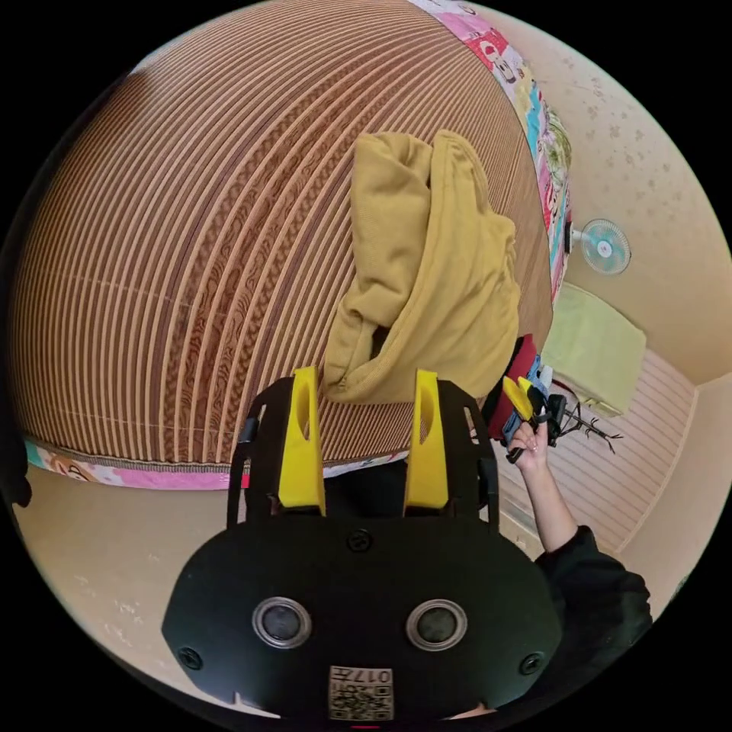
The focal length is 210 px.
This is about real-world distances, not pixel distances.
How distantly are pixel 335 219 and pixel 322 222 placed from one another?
13mm

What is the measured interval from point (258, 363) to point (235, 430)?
7.4cm

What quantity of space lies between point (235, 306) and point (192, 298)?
3.5 cm

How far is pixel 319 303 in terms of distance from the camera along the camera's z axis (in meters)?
0.19

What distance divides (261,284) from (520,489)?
3.18 metres

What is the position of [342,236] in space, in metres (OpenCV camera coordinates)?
(-0.025, -0.122, 0.170)

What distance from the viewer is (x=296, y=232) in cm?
14.5

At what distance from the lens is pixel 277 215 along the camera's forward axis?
130 mm

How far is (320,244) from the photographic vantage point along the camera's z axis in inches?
6.37

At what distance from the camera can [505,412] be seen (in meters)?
0.68

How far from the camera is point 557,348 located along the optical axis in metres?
1.70

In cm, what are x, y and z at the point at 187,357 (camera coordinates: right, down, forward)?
(-14.5, -1.1, 13.1)

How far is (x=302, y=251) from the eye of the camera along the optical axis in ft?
0.51

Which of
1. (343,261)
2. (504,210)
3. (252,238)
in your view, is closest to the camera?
(252,238)

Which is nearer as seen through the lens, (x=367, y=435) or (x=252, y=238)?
(x=252, y=238)

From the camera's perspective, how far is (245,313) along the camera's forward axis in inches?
5.88

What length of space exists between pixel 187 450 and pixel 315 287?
0.20 m

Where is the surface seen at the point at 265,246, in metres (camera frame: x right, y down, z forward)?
(-0.081, -0.096, 0.136)

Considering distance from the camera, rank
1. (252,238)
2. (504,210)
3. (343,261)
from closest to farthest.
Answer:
1. (252,238)
2. (343,261)
3. (504,210)

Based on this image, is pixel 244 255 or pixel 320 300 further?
pixel 320 300

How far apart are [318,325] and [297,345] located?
2.7cm

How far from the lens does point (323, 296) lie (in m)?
0.18
